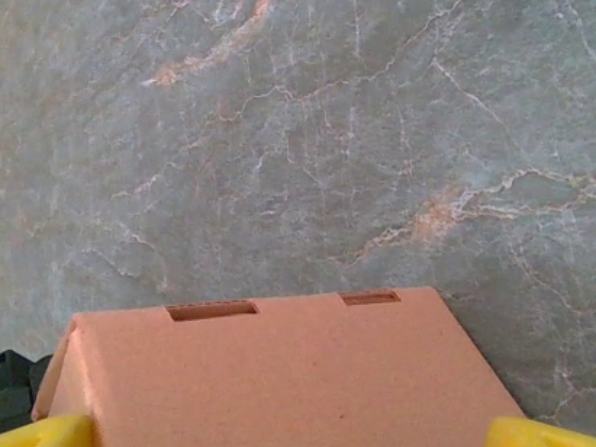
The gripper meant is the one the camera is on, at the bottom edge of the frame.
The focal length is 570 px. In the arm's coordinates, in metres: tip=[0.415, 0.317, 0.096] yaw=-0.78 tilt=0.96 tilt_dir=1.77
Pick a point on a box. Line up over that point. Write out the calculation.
Box: pixel (287, 439)
Going straight down, the gripper lands at: (293, 443)
Offset right in the image ≈ -0.002 m
Offset up in the image ≈ -0.001 m
Image right, in the arm's axes = (cos(yaw), sin(yaw)) = (cos(-0.78), sin(-0.78)) = (0.711, -0.703)
Image up, in the arm's axes = (-sin(yaw), cos(yaw)) = (0.703, 0.711)
Move = offset right * image right + offset up * image up = -0.002 * (0.711, -0.703) + (-0.001) * (0.703, 0.711) = (-0.002, 0.001) m
New position = tip + move = (0.415, 0.317) + (-0.002, 0.001) = (0.413, 0.318) m
Distance to move = sqrt((-0.002)^2 + 0.001^2) = 0.002 m
Lined up before the move (within 0.02 m)? 0.002 < 0.02, so yes
